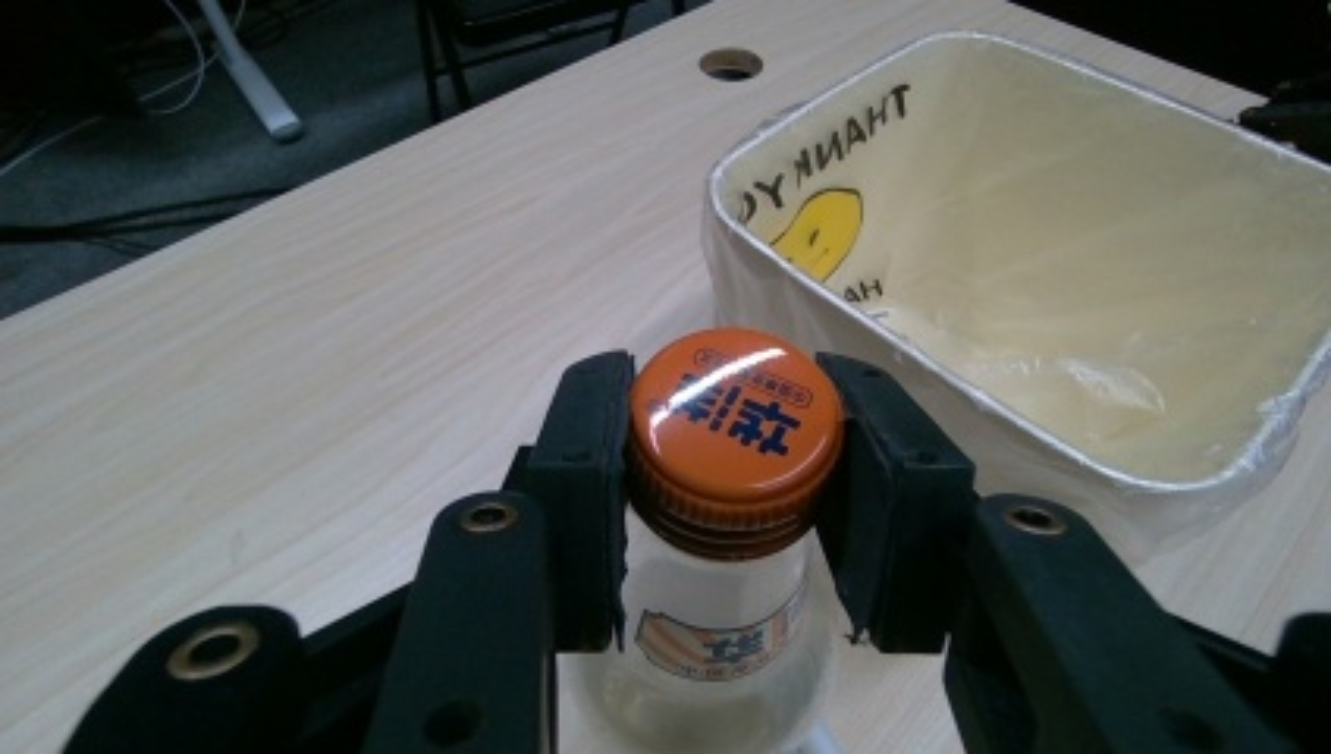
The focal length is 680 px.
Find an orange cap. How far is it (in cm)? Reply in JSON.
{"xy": [732, 400], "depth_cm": 9.2}
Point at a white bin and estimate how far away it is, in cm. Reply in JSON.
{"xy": [996, 227], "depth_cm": 30.3}
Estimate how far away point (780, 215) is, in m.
0.25
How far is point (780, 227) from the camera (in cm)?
25.6
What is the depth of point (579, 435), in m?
0.08
